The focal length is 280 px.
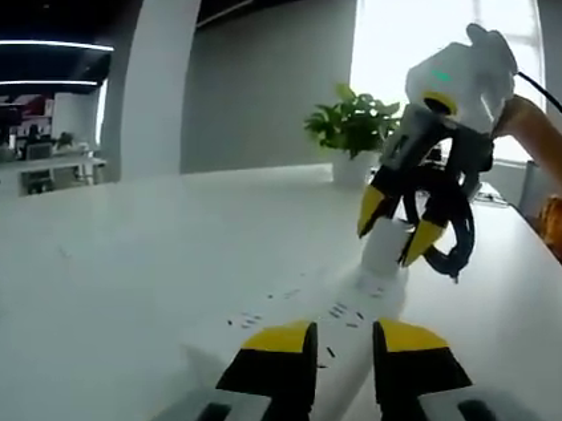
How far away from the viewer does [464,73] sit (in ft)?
0.49

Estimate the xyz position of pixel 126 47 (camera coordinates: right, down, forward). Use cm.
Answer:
(-152.7, -142.4, 199.0)

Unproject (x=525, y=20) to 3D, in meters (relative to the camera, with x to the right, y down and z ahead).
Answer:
(1.968, -1.608, 1.240)

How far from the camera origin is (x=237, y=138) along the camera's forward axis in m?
2.88

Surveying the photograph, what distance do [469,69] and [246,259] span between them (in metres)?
0.30

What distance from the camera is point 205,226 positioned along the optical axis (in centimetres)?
44.1

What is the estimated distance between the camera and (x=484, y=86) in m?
0.15

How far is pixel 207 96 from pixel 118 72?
1.17 meters

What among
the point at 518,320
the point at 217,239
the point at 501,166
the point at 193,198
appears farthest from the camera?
the point at 501,166

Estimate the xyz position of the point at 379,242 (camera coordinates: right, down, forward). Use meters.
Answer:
(0.094, 0.032, 0.257)

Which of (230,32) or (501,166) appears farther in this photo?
(230,32)

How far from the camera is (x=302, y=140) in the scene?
2.51 metres

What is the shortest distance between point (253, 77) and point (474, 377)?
2976mm

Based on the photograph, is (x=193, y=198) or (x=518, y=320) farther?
(x=193, y=198)

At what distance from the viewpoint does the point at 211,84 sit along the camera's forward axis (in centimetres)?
296.9

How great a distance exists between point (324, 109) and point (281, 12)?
7.344ft

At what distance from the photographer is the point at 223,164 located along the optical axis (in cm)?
302.5

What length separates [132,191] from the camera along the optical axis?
0.66m

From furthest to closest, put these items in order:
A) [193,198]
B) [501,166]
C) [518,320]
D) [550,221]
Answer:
[501,166] > [550,221] > [193,198] > [518,320]

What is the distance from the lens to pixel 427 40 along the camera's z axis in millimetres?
1830

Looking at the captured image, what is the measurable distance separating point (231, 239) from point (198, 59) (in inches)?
133.56

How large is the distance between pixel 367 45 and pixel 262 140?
53.59 inches
